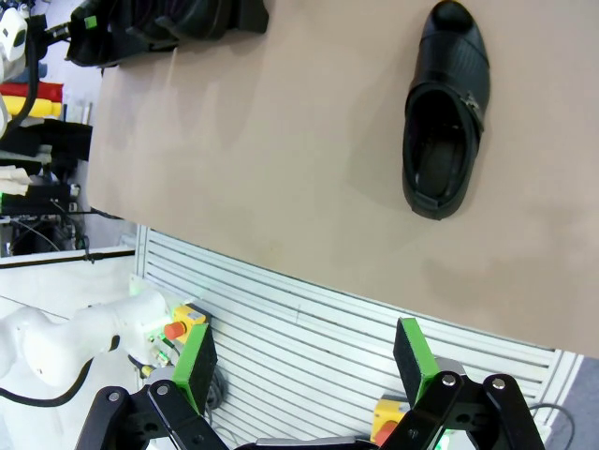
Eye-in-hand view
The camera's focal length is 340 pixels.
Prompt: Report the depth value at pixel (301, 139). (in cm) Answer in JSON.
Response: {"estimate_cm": 46}

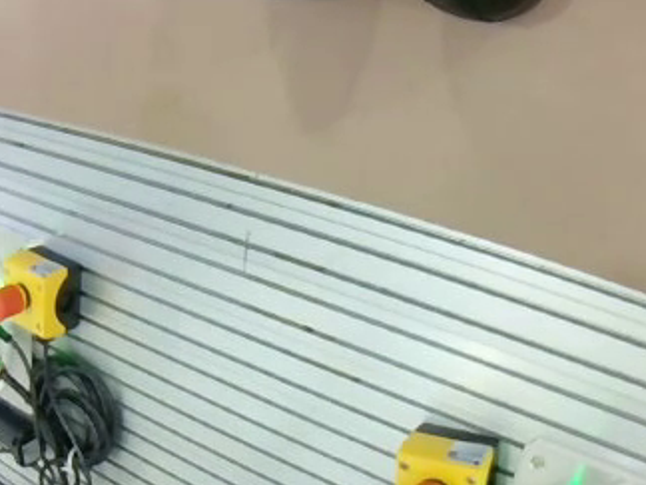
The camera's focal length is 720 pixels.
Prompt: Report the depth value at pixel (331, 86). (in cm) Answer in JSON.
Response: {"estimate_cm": 44}

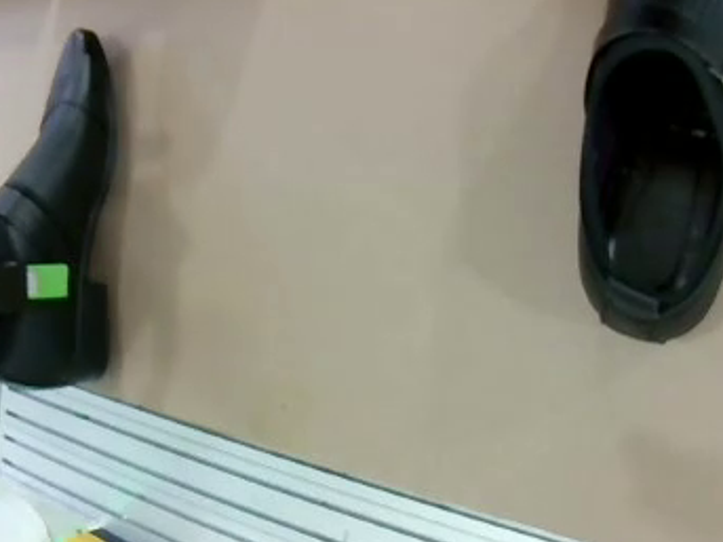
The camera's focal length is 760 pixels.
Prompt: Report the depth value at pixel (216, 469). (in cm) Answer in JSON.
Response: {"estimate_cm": 69}

